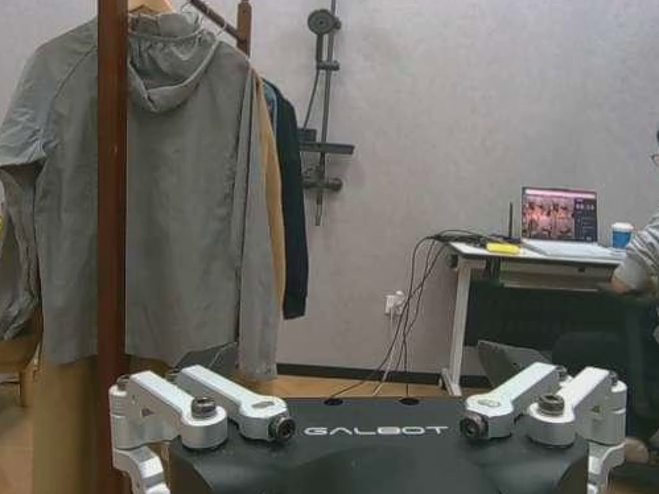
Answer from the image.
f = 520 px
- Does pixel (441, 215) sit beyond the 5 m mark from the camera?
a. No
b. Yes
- a.
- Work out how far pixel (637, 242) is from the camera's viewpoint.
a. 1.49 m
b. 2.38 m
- a.
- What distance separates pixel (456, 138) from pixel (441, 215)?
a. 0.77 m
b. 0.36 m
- b.
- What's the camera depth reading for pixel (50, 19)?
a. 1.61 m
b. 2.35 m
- b.
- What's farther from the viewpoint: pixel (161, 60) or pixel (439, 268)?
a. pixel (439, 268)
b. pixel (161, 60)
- a.
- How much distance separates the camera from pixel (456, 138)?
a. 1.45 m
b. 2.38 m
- b.
